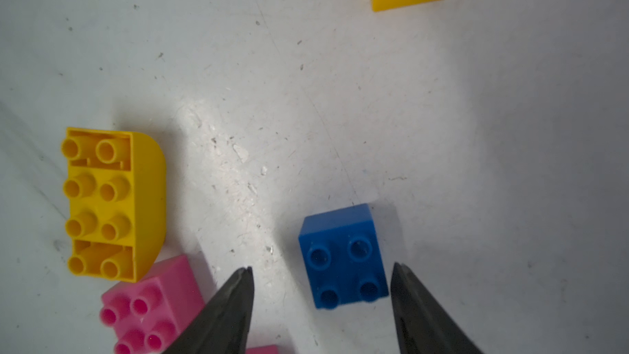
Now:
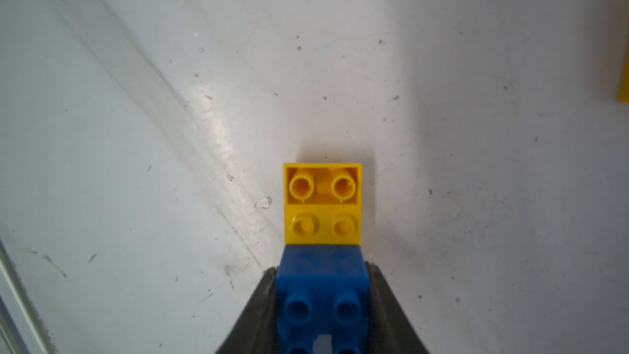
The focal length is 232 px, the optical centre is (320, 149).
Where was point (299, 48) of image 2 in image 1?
[70, 29]
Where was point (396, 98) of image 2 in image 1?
[160, 55]
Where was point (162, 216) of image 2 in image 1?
out of view
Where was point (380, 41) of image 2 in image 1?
[134, 8]
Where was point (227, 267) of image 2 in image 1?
[56, 242]
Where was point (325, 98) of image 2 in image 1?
[100, 69]
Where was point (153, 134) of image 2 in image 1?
out of view
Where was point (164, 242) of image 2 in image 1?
[2, 225]
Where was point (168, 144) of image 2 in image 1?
out of view
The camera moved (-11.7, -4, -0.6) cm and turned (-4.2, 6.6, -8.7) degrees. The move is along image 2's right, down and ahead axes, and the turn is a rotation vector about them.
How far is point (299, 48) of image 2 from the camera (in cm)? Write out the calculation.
Match in image 1: (70, 29)
Lens distortion: small, but non-square pixels can throw off triangulation
Depth ≈ 10.2 cm
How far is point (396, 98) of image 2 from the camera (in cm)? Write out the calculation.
Match in image 1: (160, 55)
Lens distortion: small, but non-square pixels can throw off triangulation
Depth ≈ 10.6 cm
